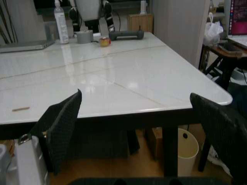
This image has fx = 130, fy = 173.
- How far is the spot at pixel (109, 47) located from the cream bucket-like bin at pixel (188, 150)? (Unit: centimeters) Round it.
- About 86 cm.
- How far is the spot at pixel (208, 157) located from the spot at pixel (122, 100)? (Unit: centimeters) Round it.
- About 115 cm.
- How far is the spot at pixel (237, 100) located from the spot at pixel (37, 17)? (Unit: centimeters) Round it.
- About 307 cm.
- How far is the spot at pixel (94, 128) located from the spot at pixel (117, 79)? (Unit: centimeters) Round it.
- About 14 cm.
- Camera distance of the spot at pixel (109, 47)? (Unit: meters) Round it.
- About 0.68 m.
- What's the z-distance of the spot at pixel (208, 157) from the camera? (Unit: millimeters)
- About 1081 mm.
